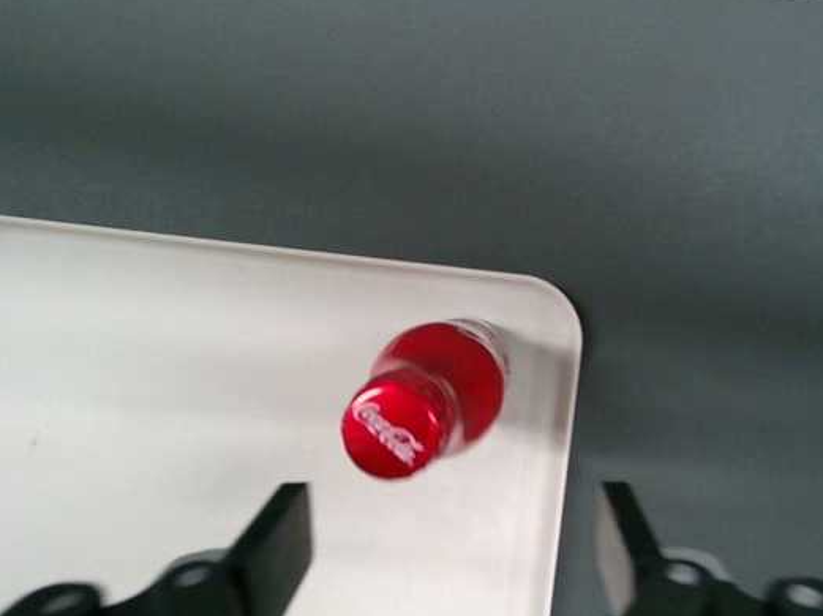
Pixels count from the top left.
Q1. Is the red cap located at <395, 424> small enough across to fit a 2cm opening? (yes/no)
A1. No

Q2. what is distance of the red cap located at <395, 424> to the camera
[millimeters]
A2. 179mm, roughly.

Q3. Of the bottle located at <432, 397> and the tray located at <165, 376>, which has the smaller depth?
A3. The bottle is nearer.

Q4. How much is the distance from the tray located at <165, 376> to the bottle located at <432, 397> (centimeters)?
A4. approx 23cm

